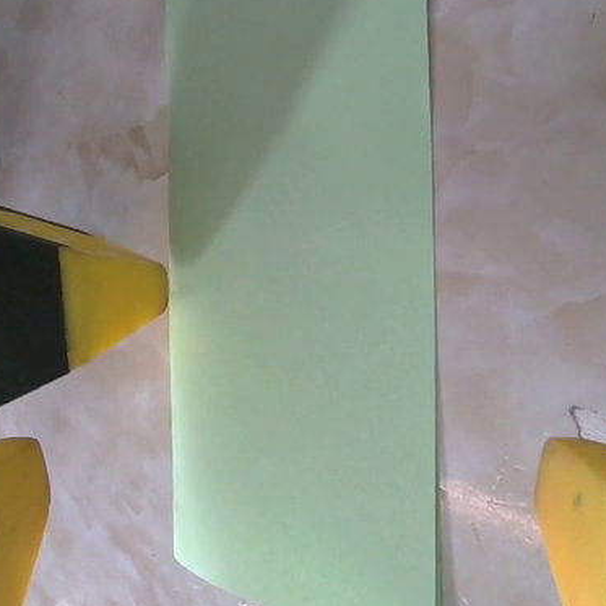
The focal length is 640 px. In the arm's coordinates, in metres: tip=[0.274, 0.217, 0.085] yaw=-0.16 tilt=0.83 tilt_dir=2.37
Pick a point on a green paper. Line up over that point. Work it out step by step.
Green paper: at (301, 182)
Where the gripper would land: (505, 377)
Error right in the image ≈ -0.061 m
Error up in the image ≈ 0.048 m
Image right, in the arm's axes = (cos(yaw), sin(yaw)) = (cos(-0.16), sin(-0.16)) = (0.987, -0.159)
Image up, in the arm's axes = (-sin(yaw), cos(yaw)) = (0.159, 0.987)
Move = error right × image right + error up × image up = -0.061 × (0.987, -0.159) + 0.048 × (0.159, 0.987) = (-0.053, 0.057) m
New position = tip + move = (0.274, 0.217) + (-0.053, 0.057) = (0.221, 0.274) m
Length of the move = √((-0.053)² + 0.057²) = 0.078 m
Already lined up (within 0.02 m)? 0.078 ≥ 0.02, so no
